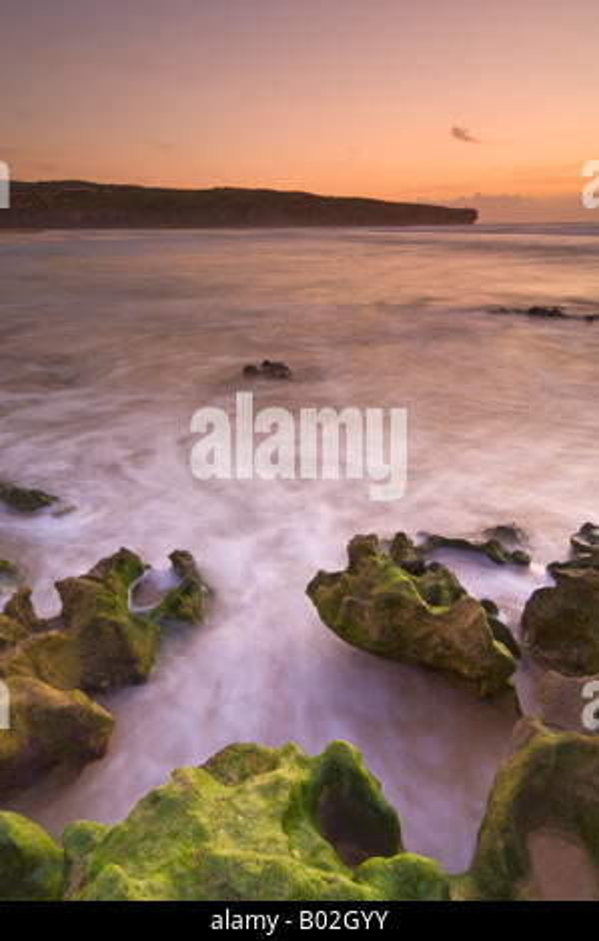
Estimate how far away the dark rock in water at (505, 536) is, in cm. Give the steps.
Edge pixels: (483, 535), (526, 533)
Physical size: about 27.2 cm
Size in the image = sqrt((526 - 483)^2 + (535 - 533)^2) = 43 px
Focal length: about 630 px
Distance = focal length * physical size / size in the image = 630 * 27.2 / 43 = 398.5 cm
